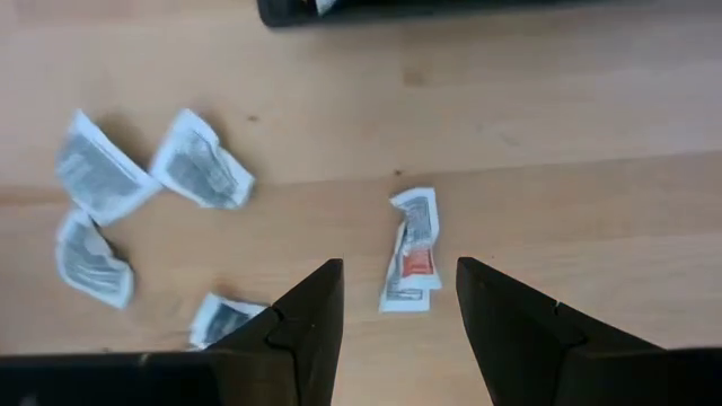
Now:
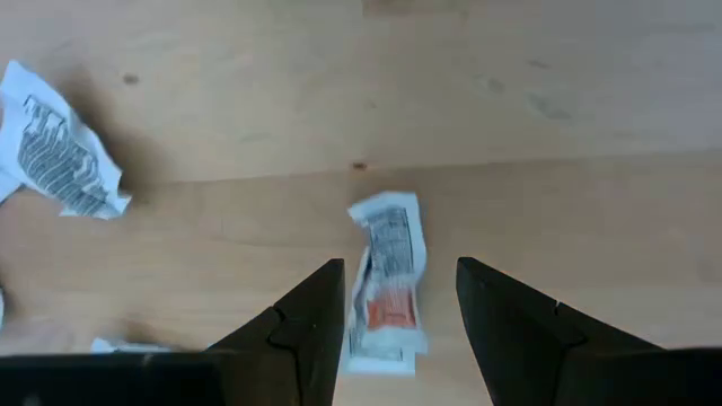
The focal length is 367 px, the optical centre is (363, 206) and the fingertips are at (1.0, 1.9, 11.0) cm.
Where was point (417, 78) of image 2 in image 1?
[434, 121]
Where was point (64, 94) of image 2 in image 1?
[213, 128]
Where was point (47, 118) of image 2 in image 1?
[197, 144]
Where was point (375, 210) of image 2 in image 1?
[407, 199]
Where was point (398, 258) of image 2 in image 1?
[422, 229]
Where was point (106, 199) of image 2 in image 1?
[230, 195]
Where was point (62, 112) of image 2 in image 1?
[210, 140]
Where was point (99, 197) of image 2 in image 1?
[227, 195]
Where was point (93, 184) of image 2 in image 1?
[224, 186]
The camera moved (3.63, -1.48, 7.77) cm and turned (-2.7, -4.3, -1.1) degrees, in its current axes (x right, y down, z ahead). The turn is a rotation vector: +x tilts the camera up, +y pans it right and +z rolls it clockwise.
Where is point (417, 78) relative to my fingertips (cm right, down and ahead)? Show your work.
In image 1: (434, 121)
Lens distortion: small
Without the rotation = (434, 121) rotated by (2.7, 4.3, 1.1) degrees = (466, 103)
Parallax in x = 466 - 417 = 49 px
Pixels from centre = 466 - 363 = 103 px
Depth = (focal length * move right - pixels from centre * move ahead) / parallax = (367 * 3.63 - 103 * 7.77) / 49 = (1332.21 - 800.31) / 49 = 531.9 / 49 = 10.9 cm
Right of the camera = (x - centre x) * depth / focal length = (417 - 363) * 10.9 / 367 = 1.6 cm
Down from the camera = (y - centre y) * depth / focal length = (78 - 206) * 10.9 / 367 = -3.8 cm
Offset = (right, down, depth) - fingertips = (1.6, -3.8, 10.9) - (1.0, 1.9, 11.0) = (0.6, -5.7, -0.1) cm
Would the fingertips close on that exact spot? no
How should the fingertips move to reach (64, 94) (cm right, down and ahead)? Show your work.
In image 1: (213, 128)
Lens distortion: small
Without the rotation = (213, 128) rotated by (2.7, 4.3, 1.1) degrees = (244, 110)
Parallax in x = 244 - 64 = 180 px
Pixels from centre = 244 - 363 = -119 px
Depth = (focal length * move right - pixels from centre * move ahead) / parallax = (367 * 3.63 - (-119) * 7.77) / 180 = (1332.21 - (-924.63)) / 180 = 2256.84 / 180 = 12.5 cm
Right of the camera = (x - centre x) * depth / focal length = (64 - 363) * 12.5 / 367 = -10.2 cm
Down from the camera = (y - centre y) * depth / focal length = (94 - 206) * 12.5 / 367 = -3.8 cm
Offset = (right, down, depth) - fingertips = (-10.2, -3.8, 12.5) - (1.0, 1.9, 11.0) = (-11.2, -5.7, 1.5) cm
Would the fingertips close on that exact spot? no
